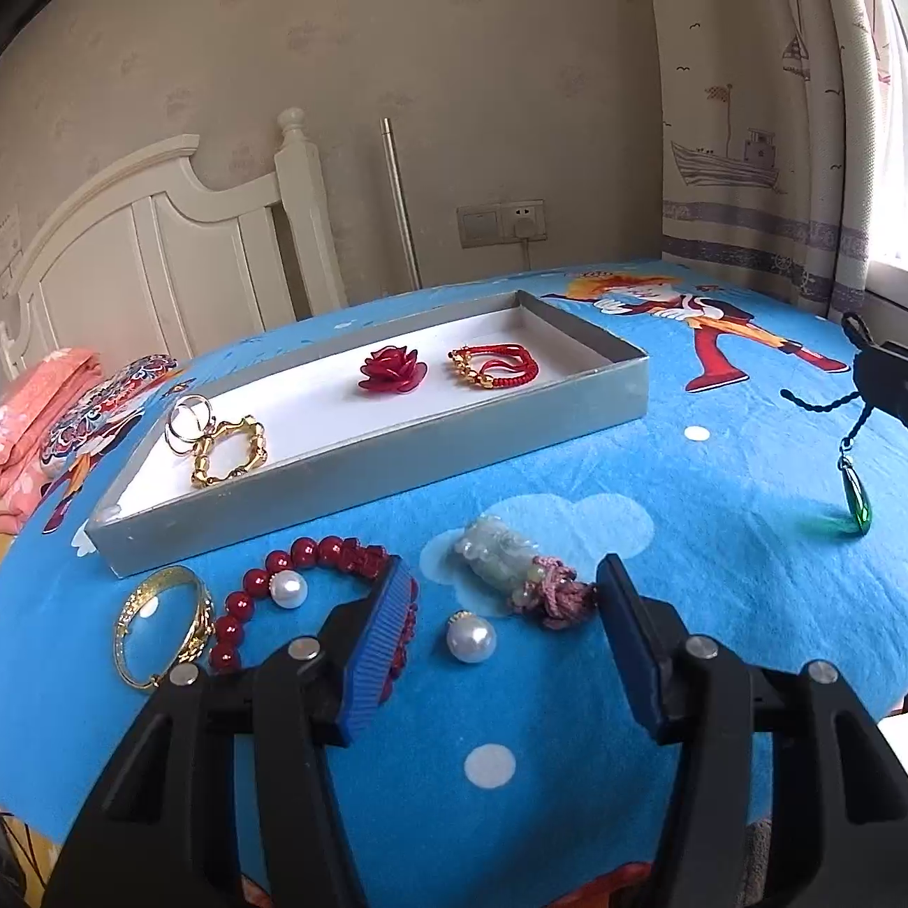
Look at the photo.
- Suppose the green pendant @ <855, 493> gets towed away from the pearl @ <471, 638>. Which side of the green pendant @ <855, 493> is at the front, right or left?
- Right.
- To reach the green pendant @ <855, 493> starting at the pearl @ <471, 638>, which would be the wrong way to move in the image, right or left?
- Left.
